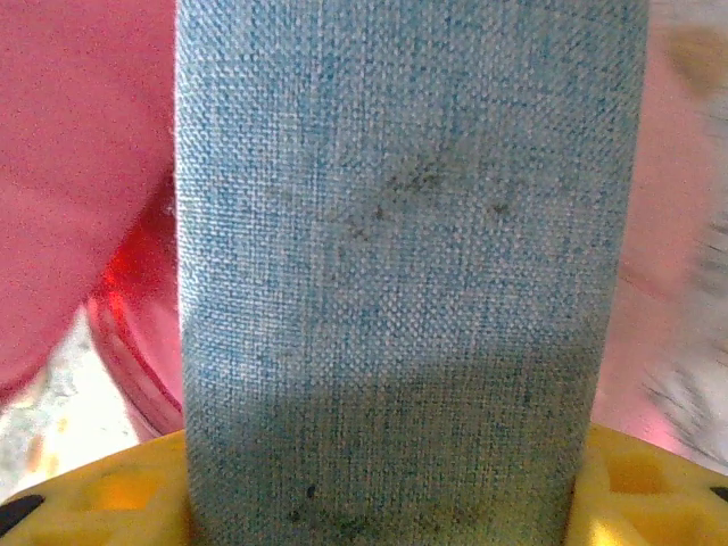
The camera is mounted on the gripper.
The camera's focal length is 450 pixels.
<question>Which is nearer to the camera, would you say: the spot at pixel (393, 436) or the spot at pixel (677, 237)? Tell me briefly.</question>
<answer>The spot at pixel (393, 436) sits closer.</answer>
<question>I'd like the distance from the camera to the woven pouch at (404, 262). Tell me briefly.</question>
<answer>The depth is 5.8 cm.</answer>
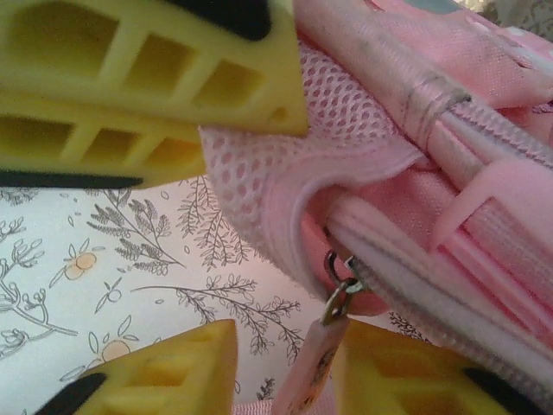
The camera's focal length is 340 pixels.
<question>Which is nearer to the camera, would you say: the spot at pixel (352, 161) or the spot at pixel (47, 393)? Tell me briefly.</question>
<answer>The spot at pixel (352, 161) sits closer.</answer>
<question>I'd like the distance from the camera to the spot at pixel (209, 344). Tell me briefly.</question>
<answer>The depth is 7.6 cm.</answer>
